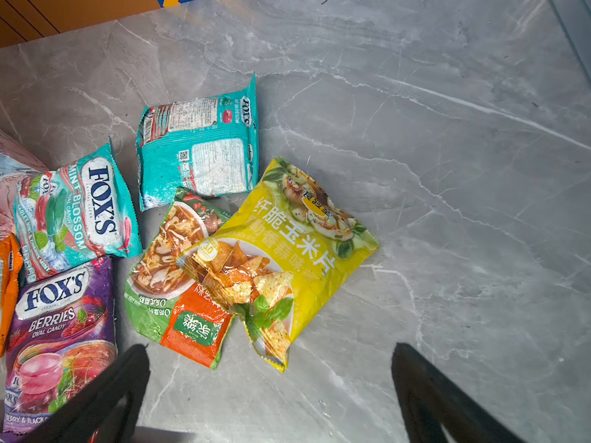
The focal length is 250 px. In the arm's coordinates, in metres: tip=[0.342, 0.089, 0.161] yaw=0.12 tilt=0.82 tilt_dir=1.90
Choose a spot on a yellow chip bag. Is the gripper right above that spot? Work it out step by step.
Yellow chip bag: pixel (291, 246)
Spot straight below the gripper: (295, 329)
Offset right in the image ≈ -0.001 m
Offset up in the image ≈ 0.062 m
Image right, in the arm's axes = (cos(yaw), sin(yaw)) = (cos(0.12), sin(0.12)) = (0.993, 0.120)
Image up, in the arm's axes = (-sin(yaw), cos(yaw)) = (-0.120, 0.993)
Move = offset right × image right + offset up × image up = -0.001 × (0.993, 0.120) + 0.062 × (-0.120, 0.993) = (-0.008, 0.061) m
Target = tip + move = (0.342, 0.089) + (-0.008, 0.061) = (0.334, 0.150) m
Length of the move = √((-0.008)² + 0.061²) = 0.062 m
Lined up (within 0.02 m)? 0.062 ≥ 0.02, so no
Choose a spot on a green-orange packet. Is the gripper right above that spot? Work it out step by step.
Green-orange packet: pixel (176, 299)
Spot straight below the gripper: (295, 329)
Offset right in the image ≈ -0.120 m
Offset up in the image ≈ 0.023 m
Image right, in the arm's axes = (cos(yaw), sin(yaw)) = (cos(0.12), sin(0.12)) = (0.993, 0.120)
Image up, in the arm's axes = (-sin(yaw), cos(yaw)) = (-0.120, 0.993)
Move = offset right × image right + offset up × image up = -0.120 × (0.993, 0.120) + 0.023 × (-0.120, 0.993) = (-0.122, 0.008) m
Target = tip + move = (0.342, 0.089) + (-0.122, 0.008) = (0.220, 0.097) m
Length of the move = √((-0.122)² + 0.008²) = 0.122 m
Lined up (within 0.02 m)? 0.122 ≥ 0.02, so no
